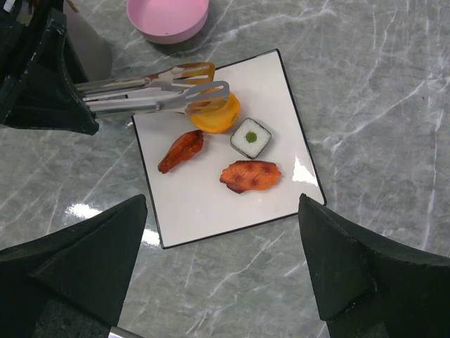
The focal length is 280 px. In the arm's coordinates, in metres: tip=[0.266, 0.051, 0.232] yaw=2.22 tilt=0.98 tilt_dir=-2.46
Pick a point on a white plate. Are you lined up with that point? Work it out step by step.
White plate: at (195, 208)
Spot straight below the gripper: (237, 199)
Error right in the picture: about -0.053 m
Error up in the picture: about -0.011 m
Picture right, in the arm's axes = (cos(yaw), sin(yaw)) = (cos(2.22), sin(2.22)) = (-0.605, 0.797)
Picture up, in the arm's axes = (-sin(yaw), cos(yaw)) = (-0.797, -0.605)
Move = error right * picture right + error up * picture up = -0.053 * (-0.605, 0.797) + (-0.011) * (-0.797, -0.605) = (0.041, -0.036) m
New position = tip + move = (0.266, 0.051) + (0.041, -0.036) = (0.307, 0.015) m
Distance to move = sqrt(0.041^2 + (-0.036)^2) = 0.055 m
Lined up (within 0.02 m)? 0.055 >= 0.02, so no
